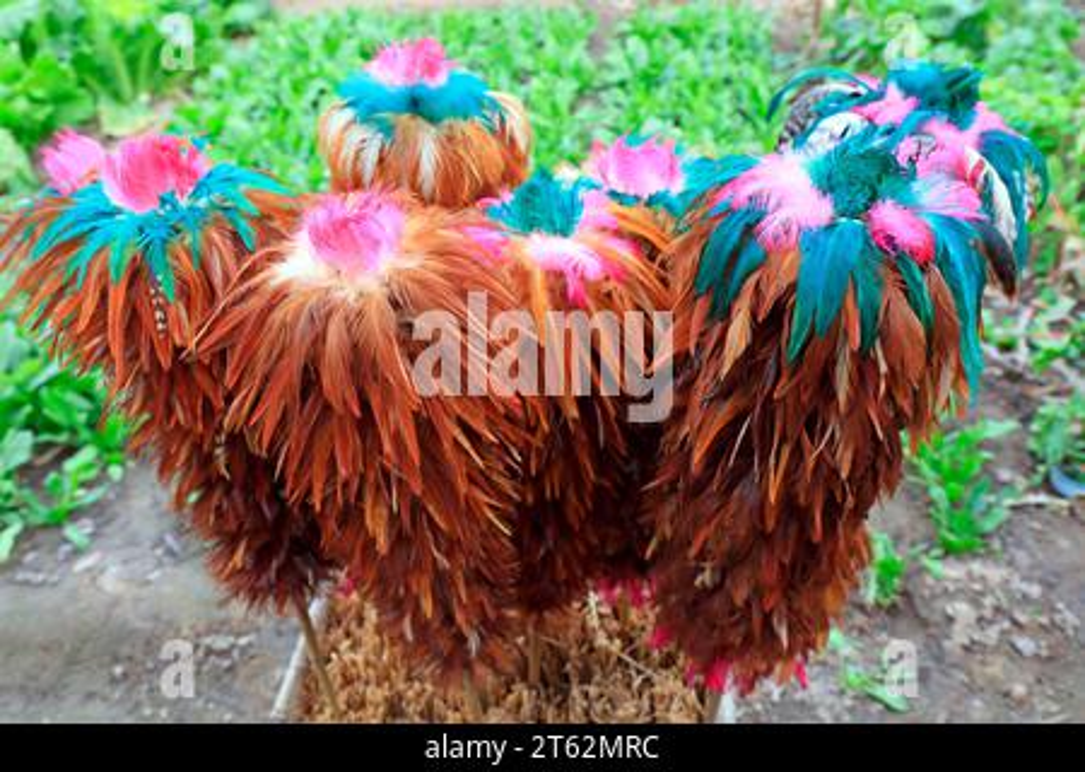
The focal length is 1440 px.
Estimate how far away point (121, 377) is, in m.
1.11
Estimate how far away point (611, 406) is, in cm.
115.3
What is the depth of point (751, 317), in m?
1.01
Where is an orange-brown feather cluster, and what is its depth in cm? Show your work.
Location: (386, 425)
Edges: (329, 203), (473, 667)
Apparent span = √((473 − 329)² + (667 − 203)²) = 486 px
True span ≈ 35.5 cm
Depth = focal length × true span / apparent span = 1440 × 35.5 / 486 = 105.2 cm
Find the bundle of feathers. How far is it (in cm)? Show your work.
Location: (816, 365)
Edges: (700, 674), (927, 66)
Apparent span = √((927 − 700)² + (674 − 66)²) = 649 px
True span ≈ 46.7 cm
Depth = focal length × true span / apparent span = 1440 × 46.7 / 649 = 103.6 cm
